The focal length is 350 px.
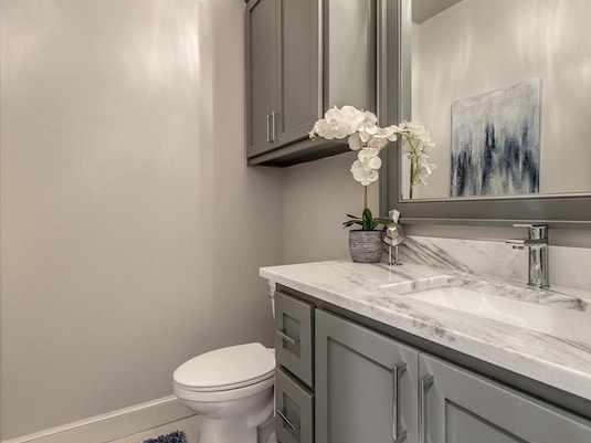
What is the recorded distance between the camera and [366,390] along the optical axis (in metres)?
0.80

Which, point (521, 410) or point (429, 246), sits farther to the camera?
point (429, 246)

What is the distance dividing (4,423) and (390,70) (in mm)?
2252

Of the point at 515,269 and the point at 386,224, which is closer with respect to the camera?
the point at 515,269

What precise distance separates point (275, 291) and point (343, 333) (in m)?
0.42

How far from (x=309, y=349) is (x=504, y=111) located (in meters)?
0.94

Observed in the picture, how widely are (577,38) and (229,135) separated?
1663mm

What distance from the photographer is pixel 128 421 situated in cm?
185

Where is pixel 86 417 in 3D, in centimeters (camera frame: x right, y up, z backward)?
(-102, -96, -179)

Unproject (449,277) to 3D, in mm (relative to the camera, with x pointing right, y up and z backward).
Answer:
(481, -176, -1066)

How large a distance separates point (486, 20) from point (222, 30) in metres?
1.47

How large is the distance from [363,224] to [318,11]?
2.79 ft

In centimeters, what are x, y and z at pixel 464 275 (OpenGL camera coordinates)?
(55, -17, -110)

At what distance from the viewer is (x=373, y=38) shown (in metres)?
1.44

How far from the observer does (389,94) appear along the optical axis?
1.39 meters

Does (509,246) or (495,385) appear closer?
(495,385)

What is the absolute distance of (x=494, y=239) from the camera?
1082mm

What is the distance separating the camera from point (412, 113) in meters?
1.34

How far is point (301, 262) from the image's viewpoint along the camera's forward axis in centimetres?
211

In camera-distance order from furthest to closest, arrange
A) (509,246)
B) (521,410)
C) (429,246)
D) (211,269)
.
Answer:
(211,269) → (429,246) → (509,246) → (521,410)

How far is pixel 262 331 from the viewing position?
2223 millimetres

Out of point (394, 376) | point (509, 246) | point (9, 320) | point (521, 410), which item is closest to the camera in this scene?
point (521, 410)

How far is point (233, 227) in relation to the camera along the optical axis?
2.13m
